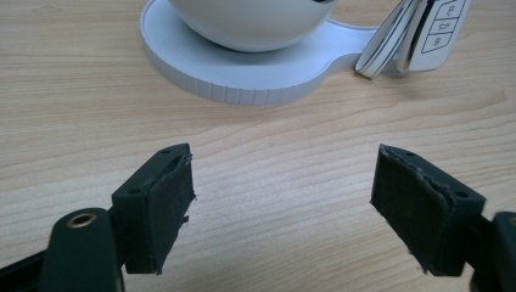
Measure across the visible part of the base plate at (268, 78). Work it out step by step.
Actual span ≈ 16.5 cm
Edges: (146, 45), (342, 68)
Span in the image = sqrt((342 - 146)^2 + (68 - 45)^2) = 197 px
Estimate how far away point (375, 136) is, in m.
0.20
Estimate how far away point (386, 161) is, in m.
0.09
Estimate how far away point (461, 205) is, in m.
0.07
